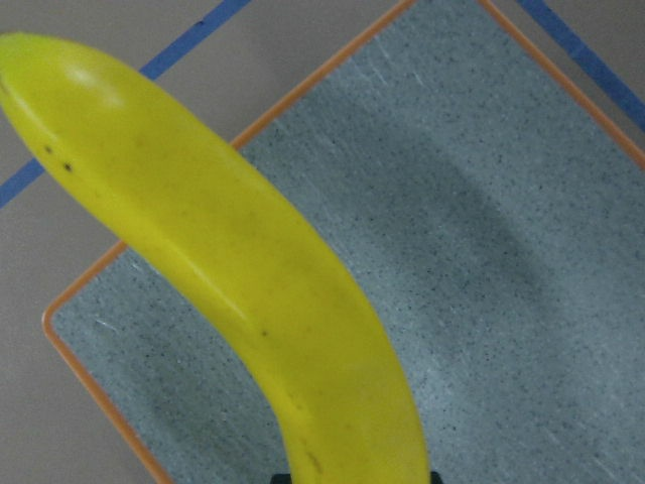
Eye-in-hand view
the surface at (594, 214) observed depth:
17.4 cm
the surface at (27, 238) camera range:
24.5 cm
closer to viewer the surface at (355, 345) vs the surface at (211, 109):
The surface at (355, 345)
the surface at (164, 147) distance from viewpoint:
12.8 cm
